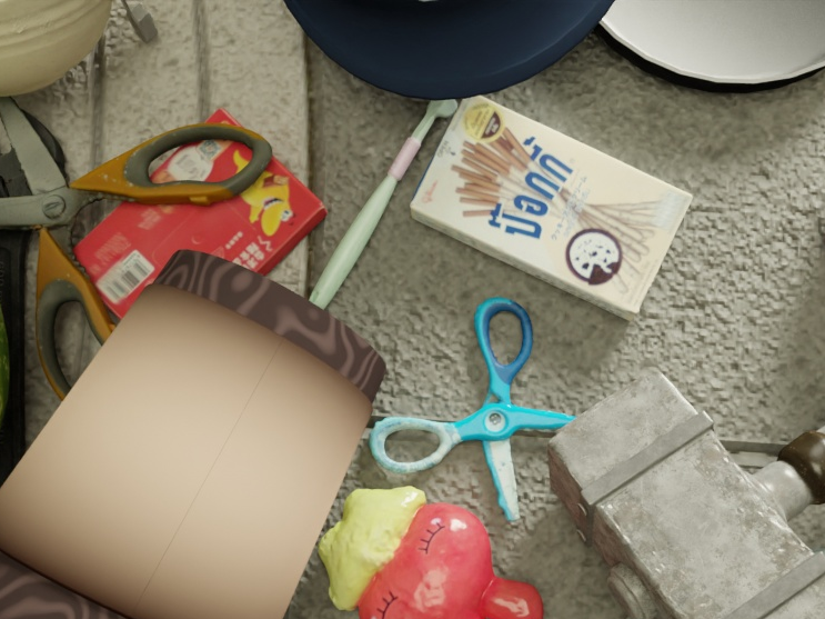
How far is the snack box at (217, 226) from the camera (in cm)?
60.9
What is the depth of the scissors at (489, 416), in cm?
60.2
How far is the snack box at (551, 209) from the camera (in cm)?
60.8
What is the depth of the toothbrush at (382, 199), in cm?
61.5
